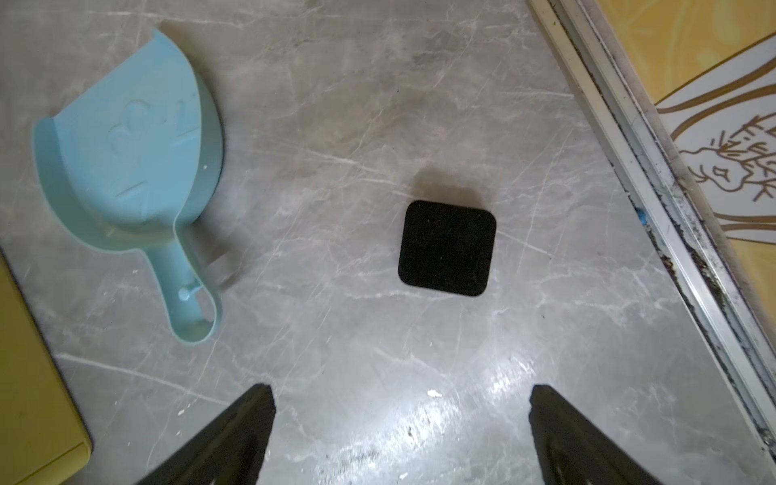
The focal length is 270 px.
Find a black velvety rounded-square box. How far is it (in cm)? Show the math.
Position in the image: (447, 247)
Edge pixels: (402, 241), (492, 255)
Size in the image = √((492 − 402)² + (255 − 241)²) = 91 px
Real size ≈ 5.7 cm
Depth = focal length × real size ÷ size in the image = 270 × 5.7 ÷ 91 = 16.9 cm
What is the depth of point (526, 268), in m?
0.193
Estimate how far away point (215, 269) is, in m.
0.213
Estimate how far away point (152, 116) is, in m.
0.206
